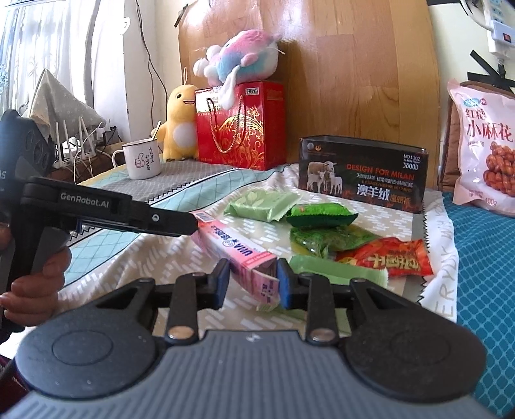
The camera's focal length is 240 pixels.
Which side of the bright green packet near <322, 215>, left or right, should a spoon go if it must sit between the bright green packet near <322, 215> and the white mug in the picture?
left

If a pointer moved straight across the picture from left to right, would it pass the white mug before the dark green packet near <332, 240>?
yes

